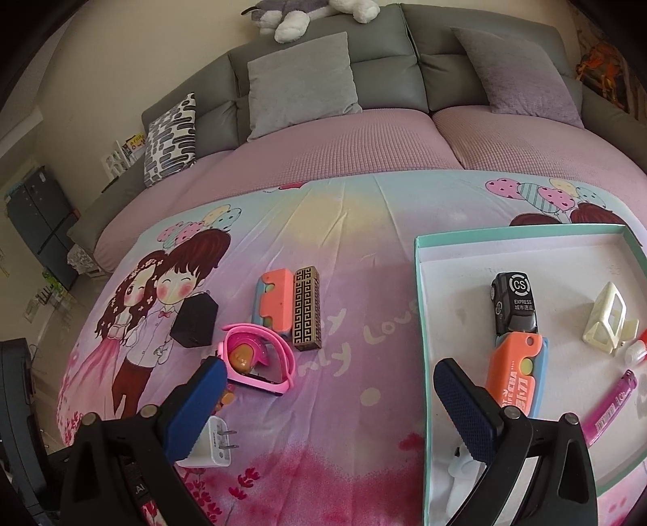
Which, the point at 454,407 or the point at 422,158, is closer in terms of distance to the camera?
the point at 454,407

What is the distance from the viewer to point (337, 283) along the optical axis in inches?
9.29

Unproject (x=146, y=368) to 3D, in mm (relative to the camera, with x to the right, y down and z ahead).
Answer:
(-221, 100, 231)

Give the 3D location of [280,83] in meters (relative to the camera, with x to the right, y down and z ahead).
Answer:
(-0.164, -0.688, 0.627)

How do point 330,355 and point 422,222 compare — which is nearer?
point 330,355

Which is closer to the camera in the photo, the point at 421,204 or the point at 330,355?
the point at 330,355

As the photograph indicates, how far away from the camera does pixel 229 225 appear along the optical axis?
14.31 inches

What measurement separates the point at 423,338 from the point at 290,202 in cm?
28.4

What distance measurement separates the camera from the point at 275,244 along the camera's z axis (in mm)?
298

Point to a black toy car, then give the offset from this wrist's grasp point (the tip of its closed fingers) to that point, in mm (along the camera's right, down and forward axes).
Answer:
(514, 304), offset (127, -24, 7)

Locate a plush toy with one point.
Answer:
[311, 15]

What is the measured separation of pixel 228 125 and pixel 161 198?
1.495 feet

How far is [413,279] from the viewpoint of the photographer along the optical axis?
0.698 ft

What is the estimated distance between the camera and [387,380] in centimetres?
16.5

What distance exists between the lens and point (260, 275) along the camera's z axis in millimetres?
270

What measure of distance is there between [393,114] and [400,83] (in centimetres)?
20.7

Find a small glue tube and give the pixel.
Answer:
(636, 347)

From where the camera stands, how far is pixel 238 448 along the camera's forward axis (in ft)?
0.52

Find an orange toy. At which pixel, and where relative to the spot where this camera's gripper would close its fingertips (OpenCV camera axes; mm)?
(516,374), offset (107, 14, -23)

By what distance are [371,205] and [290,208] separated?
0.384ft

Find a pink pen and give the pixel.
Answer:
(610, 409)

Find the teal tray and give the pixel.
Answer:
(420, 323)

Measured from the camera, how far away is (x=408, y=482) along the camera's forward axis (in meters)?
0.12
